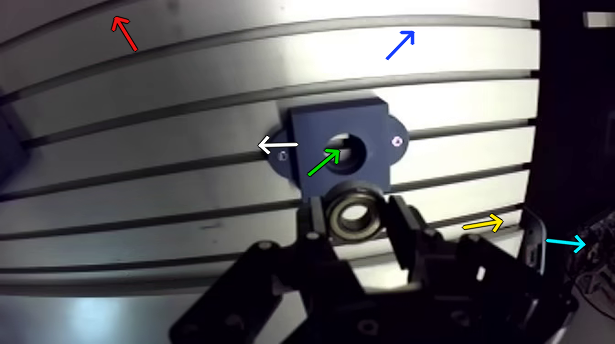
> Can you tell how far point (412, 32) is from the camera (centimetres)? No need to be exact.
That's 26 cm.
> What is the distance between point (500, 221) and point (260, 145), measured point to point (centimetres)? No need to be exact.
Estimated: 28 cm.
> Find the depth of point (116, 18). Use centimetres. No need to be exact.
Point (116, 18) sits about 24 cm away.
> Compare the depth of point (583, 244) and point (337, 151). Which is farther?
My answer is point (583, 244).
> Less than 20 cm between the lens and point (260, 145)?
no
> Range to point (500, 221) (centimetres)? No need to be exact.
Approximately 34 cm.
